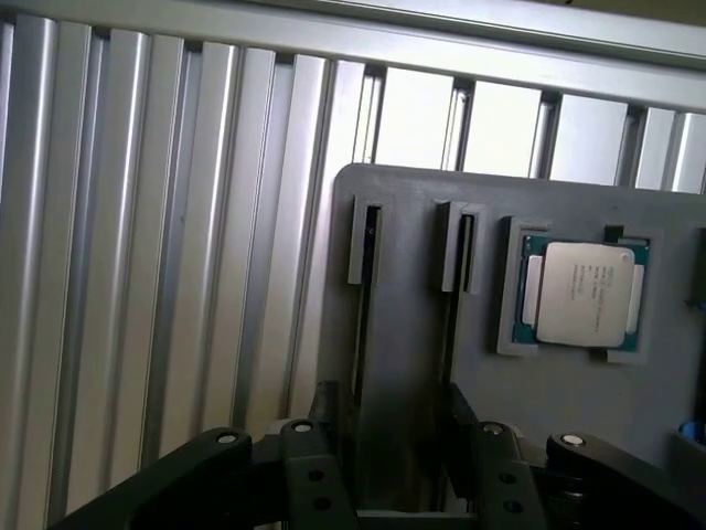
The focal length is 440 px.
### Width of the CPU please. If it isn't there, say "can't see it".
Approximately 0.052 m.

